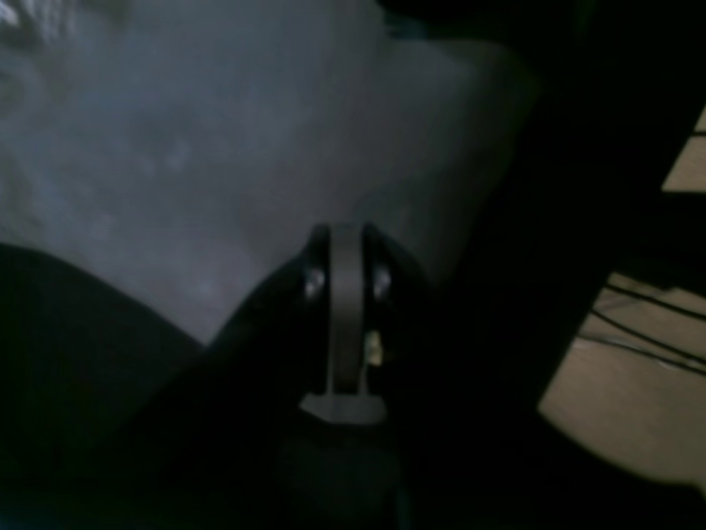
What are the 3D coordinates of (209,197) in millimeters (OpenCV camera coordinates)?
(-62, -29, 172)

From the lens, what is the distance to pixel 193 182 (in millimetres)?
171

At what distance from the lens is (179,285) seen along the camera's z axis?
18.3cm

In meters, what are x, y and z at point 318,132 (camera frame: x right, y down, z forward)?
(-0.014, -0.053, 0.159)

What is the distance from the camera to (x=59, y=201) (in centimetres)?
18.3

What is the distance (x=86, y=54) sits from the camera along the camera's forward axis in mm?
166

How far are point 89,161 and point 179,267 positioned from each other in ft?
0.20

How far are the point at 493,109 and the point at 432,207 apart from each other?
0.04 metres

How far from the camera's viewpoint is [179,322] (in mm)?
187

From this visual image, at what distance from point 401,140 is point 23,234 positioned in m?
0.18

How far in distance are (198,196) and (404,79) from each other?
3.83 inches

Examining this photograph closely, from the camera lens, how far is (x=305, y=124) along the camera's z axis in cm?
16.0

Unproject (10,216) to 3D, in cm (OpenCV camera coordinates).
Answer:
(-16.7, -2.4, 18.8)

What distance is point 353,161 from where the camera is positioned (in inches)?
6.30

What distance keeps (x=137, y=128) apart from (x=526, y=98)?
0.16 meters

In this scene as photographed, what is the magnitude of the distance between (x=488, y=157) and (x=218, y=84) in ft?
0.36

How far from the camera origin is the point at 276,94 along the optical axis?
15.8 cm

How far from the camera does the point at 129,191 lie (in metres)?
0.18
